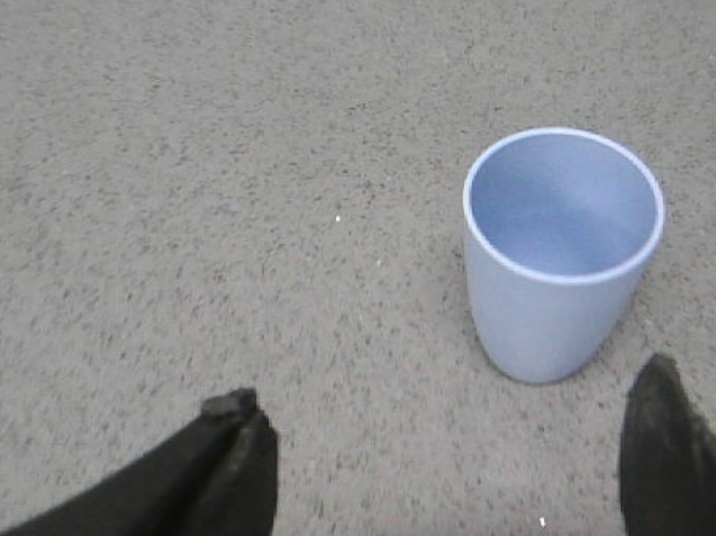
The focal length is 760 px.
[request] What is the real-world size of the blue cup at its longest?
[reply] ~11.2 centimeters.
